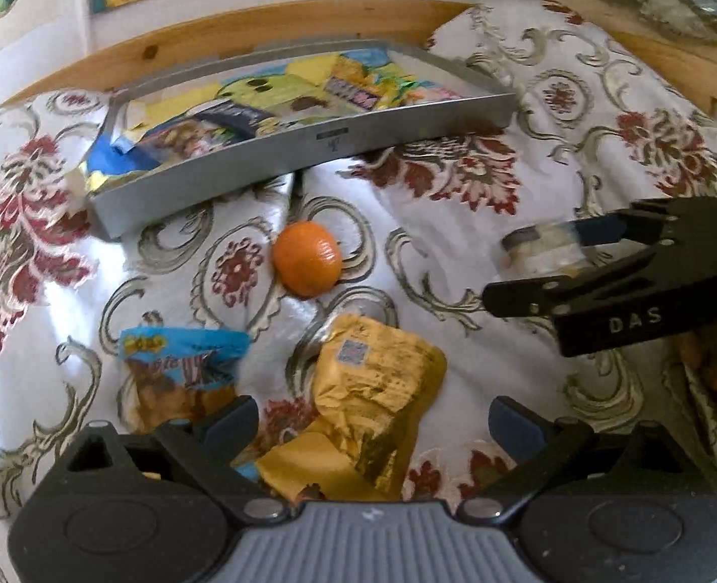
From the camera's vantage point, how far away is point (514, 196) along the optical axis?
237 millimetres

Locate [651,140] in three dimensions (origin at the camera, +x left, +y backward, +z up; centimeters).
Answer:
(-25.0, -22.9, 13.5)

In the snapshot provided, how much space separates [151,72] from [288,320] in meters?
0.387

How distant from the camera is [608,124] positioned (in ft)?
0.843

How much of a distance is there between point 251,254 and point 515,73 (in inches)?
13.09

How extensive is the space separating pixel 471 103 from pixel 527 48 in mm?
175

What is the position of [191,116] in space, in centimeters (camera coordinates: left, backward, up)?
(16.9, -32.0, 17.7)

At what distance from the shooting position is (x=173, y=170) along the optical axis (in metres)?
0.203

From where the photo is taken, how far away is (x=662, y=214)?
157 mm

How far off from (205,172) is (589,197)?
0.931 feet

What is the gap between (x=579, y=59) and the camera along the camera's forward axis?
0.277 meters

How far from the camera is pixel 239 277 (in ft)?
0.619

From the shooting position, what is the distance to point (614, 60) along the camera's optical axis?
0.255m

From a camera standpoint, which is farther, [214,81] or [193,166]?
[214,81]

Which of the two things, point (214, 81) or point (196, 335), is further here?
point (214, 81)

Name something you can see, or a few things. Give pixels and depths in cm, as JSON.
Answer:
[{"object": "grey tray", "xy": [295, 153], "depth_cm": 23.7}, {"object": "blue snack packet", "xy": [184, 362], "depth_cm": 15.8}, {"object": "crumpled gold packet", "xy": [376, 392], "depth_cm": 16.1}, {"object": "orange", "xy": [308, 259], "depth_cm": 17.6}]

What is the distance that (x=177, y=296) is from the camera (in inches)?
7.82

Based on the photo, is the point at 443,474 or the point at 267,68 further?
the point at 267,68
